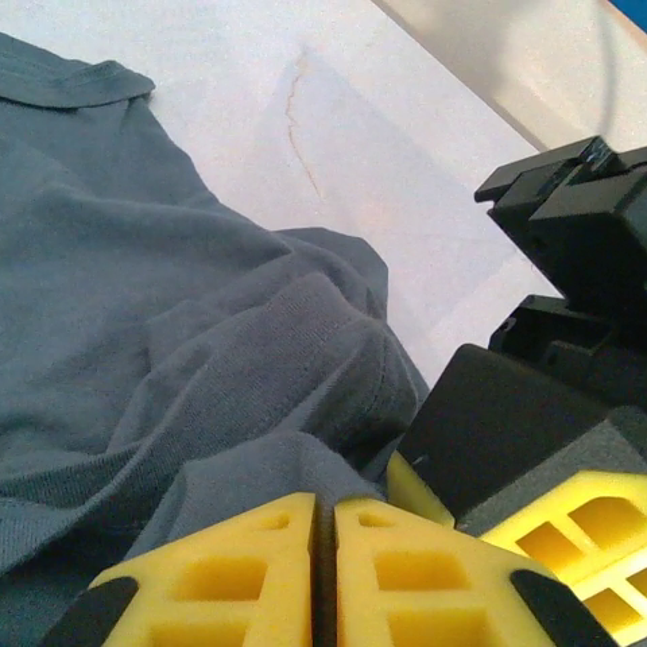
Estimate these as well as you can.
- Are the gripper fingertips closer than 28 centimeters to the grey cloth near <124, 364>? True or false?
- True.
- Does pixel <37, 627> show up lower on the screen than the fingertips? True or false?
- True.
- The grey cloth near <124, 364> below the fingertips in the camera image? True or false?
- False.
